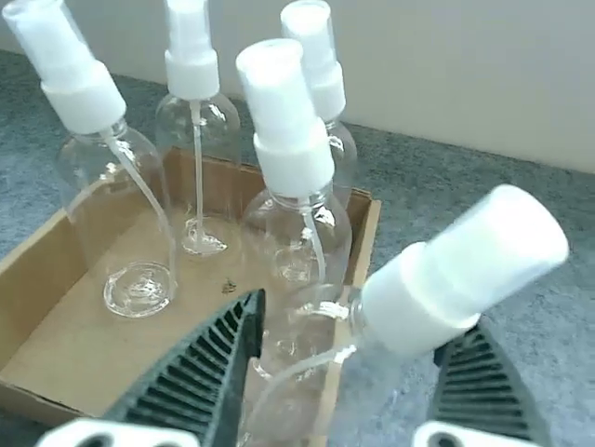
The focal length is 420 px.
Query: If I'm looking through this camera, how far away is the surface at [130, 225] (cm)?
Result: Close to 18.9 centimeters.
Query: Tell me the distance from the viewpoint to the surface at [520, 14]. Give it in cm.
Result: It's roughly 30.8 centimeters from the lens.
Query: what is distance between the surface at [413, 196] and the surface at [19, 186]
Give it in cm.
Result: About 27.7 centimeters apart.
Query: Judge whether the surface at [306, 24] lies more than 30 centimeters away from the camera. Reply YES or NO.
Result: NO
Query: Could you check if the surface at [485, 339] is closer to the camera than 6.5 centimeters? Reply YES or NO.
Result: NO
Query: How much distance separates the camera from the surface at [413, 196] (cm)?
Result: Roughly 31.8 centimeters from the viewpoint.
